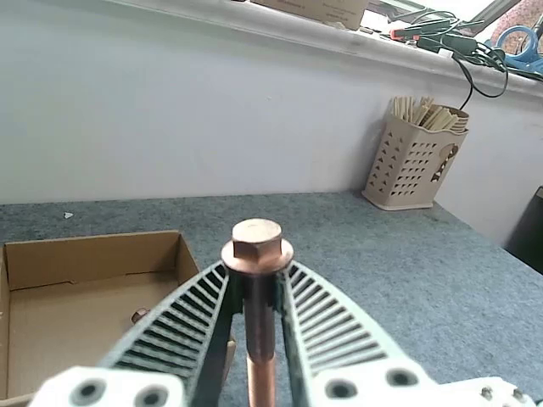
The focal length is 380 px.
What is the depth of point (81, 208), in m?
0.475
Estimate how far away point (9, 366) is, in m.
0.281
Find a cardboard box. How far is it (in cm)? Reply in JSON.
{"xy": [336, 13], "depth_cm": 50.5}
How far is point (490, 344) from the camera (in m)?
0.438
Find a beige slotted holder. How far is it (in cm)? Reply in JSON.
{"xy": [416, 157], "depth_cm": 62.9}
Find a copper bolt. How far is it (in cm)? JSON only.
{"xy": [257, 252], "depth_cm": 10.6}
